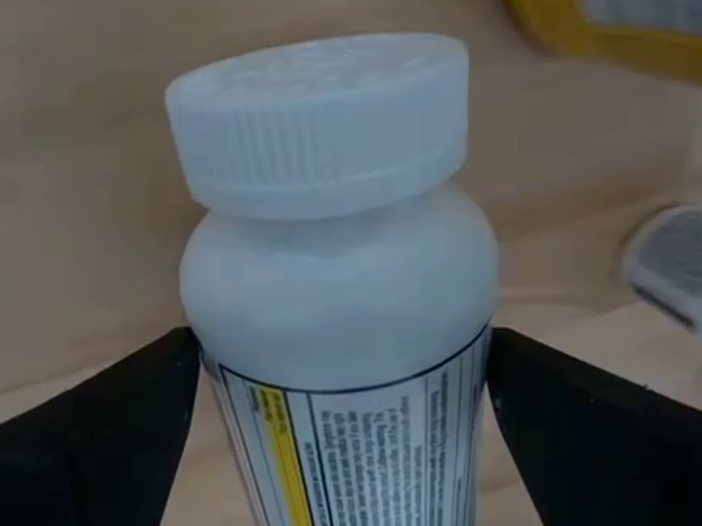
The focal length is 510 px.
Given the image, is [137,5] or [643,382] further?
[643,382]

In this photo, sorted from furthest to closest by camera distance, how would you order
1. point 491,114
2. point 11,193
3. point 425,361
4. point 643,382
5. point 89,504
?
point 643,382 → point 491,114 → point 11,193 → point 425,361 → point 89,504

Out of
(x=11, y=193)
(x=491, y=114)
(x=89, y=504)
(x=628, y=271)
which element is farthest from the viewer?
(x=628, y=271)

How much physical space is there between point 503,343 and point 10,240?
0.11 metres

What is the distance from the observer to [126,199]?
0.11m

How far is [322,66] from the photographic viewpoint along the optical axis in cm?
7.6

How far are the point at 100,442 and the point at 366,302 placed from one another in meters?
0.04

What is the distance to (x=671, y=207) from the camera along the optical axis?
16.5 cm

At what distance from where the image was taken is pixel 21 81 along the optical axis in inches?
3.71

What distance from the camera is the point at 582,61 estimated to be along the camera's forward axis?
13.0 cm

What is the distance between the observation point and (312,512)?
93mm

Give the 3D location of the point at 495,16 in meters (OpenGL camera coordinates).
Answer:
(0.032, 0.056, -0.117)

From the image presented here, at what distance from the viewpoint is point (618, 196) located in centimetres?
15.6

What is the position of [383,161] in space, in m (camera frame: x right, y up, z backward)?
(0.004, 0.014, -0.070)

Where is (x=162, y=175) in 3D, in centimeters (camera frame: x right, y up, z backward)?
(-4.4, 2.0, -11.3)

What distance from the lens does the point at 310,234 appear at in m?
0.07

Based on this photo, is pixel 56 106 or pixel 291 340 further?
pixel 56 106

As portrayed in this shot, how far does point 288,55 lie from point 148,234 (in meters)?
0.06

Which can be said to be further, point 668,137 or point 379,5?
point 668,137

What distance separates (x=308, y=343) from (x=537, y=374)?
1.57 inches

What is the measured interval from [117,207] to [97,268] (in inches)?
0.69

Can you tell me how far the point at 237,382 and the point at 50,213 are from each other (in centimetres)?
6.3

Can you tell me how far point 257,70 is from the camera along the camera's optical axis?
0.08m
